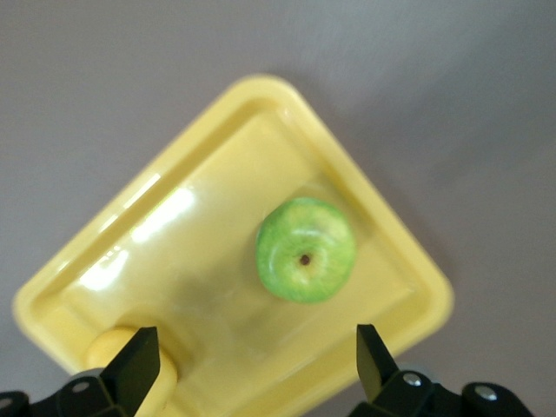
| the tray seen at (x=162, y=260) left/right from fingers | 10.0 cm left |
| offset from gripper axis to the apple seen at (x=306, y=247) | 3.0 cm right, 2.3 cm up |
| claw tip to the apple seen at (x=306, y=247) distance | 9.1 cm |
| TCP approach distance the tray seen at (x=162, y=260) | 15.9 cm |
